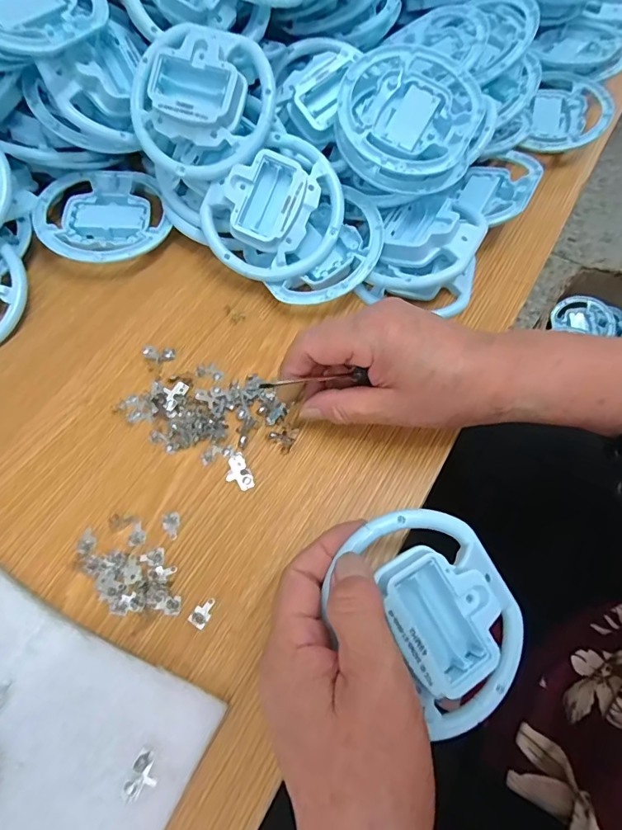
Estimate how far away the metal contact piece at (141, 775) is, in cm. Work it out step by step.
Opposite edges: (151, 749), (129, 801)
Real size ≈ 2.6 cm
Apparent size = √((151 - 129)² + (801 - 749)²) = 56 px
Focal length ≈ 470 px
Distance = focal length · real size / apparent size = 470 · 2.6 / 56 = 21.8 cm
